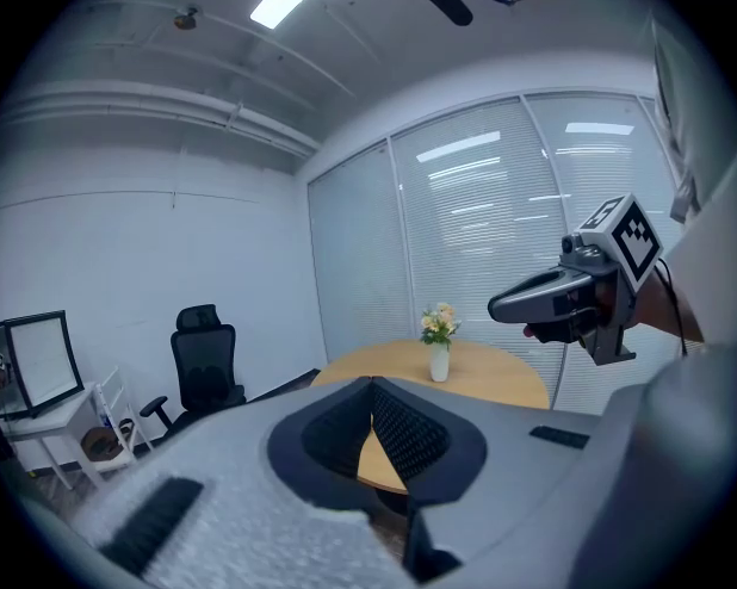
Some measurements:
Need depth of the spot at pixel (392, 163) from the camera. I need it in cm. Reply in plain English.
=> From where the picture was taken, the spot at pixel (392, 163) is about 129.3 cm away.
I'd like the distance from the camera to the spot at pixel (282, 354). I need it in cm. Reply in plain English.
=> From the viewpoint of this photo, the spot at pixel (282, 354) is 187.2 cm away.
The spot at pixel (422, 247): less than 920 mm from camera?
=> Nope.
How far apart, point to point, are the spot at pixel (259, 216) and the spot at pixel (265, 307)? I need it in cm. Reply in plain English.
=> distance from the spot at pixel (259, 216) to the spot at pixel (265, 307) is roughly 99.3 cm
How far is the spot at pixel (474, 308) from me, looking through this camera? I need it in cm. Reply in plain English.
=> The distance from the camera to the spot at pixel (474, 308) is 115.3 cm.
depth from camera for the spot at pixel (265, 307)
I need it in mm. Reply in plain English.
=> In this image, the depth of the spot at pixel (265, 307) is roughly 1750 mm.
